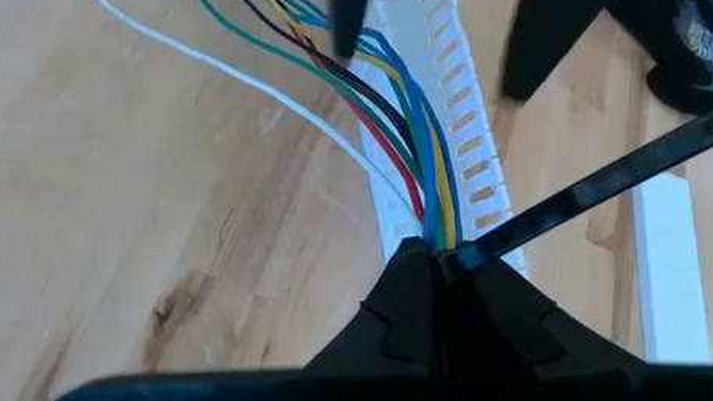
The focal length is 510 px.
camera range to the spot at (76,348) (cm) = 20.5
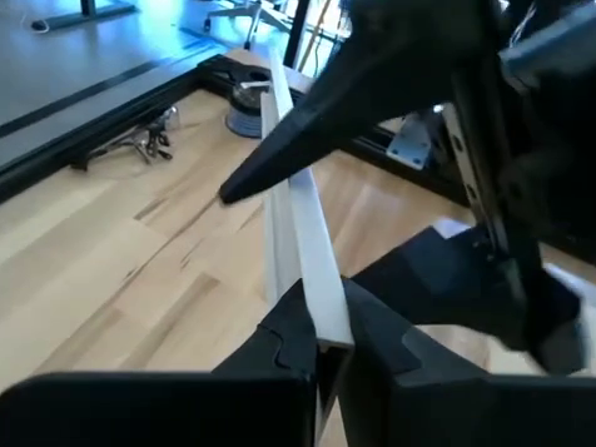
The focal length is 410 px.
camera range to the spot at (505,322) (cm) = 16.6
